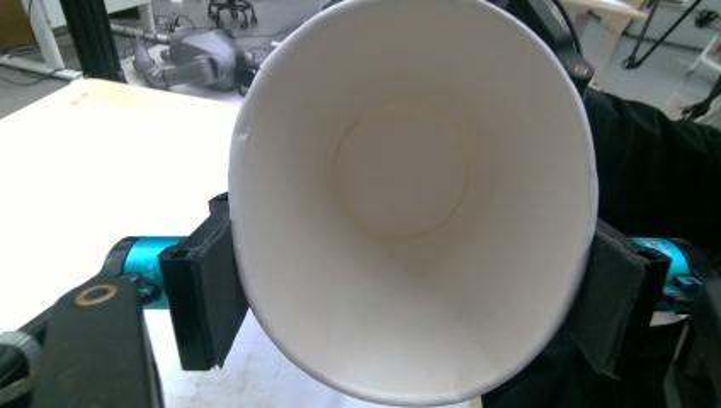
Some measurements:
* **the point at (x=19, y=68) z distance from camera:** 69.7 inches
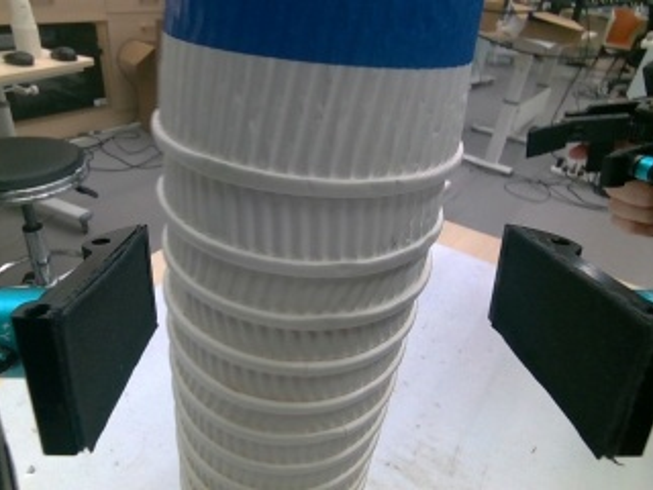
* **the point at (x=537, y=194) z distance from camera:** 95.6 inches
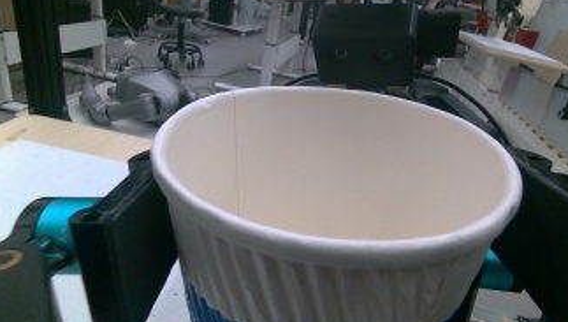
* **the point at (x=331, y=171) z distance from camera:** 4.2 inches
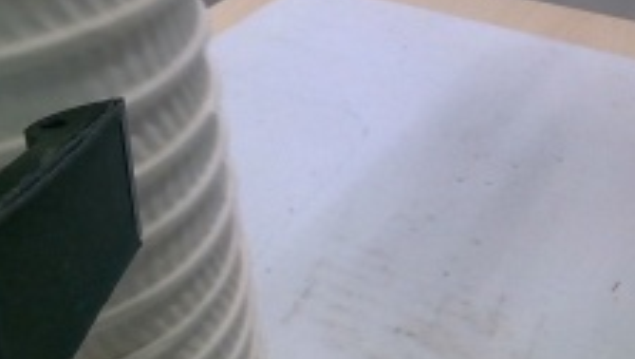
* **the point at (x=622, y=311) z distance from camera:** 13.0 inches
